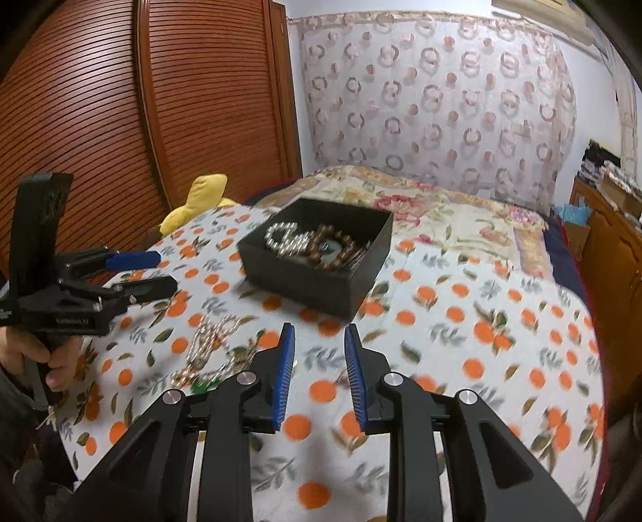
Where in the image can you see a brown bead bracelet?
[337,245]

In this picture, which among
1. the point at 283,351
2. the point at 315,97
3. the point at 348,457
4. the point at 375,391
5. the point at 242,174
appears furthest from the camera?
the point at 315,97

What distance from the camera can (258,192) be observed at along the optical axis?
1182 millimetres

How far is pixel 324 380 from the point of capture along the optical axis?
0.600 ft

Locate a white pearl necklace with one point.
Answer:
(283, 239)

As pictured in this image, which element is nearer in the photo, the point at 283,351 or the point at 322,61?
the point at 283,351

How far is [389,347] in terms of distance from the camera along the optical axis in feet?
0.661

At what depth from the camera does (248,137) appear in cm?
101.7

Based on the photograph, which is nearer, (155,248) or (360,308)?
(360,308)

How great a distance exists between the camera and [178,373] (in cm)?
18.9

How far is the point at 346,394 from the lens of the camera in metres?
0.172

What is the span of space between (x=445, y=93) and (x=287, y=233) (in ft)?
6.285

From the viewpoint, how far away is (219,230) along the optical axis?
399 mm

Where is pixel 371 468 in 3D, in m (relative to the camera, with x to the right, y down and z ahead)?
(0.035, 0.132, 0.123)

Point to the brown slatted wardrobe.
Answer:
(120, 113)

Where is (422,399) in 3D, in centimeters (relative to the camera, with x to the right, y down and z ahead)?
(3.4, 4.2, 6.9)

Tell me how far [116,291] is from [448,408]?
0.636 ft

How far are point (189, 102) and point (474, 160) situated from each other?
6.286ft

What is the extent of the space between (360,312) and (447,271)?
0.411 feet

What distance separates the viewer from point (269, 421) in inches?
2.49
